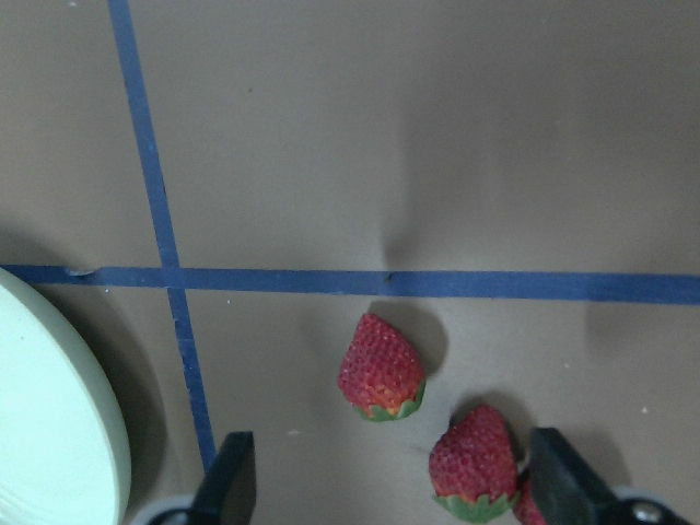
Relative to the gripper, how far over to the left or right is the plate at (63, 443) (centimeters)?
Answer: My estimate is 17.2 cm to the left.
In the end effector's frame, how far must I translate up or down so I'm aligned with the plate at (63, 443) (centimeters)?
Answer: It's 5.3 cm down.
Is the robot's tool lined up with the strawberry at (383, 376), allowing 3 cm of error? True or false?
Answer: true
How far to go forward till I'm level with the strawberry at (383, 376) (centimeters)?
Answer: 1.9 cm or so.
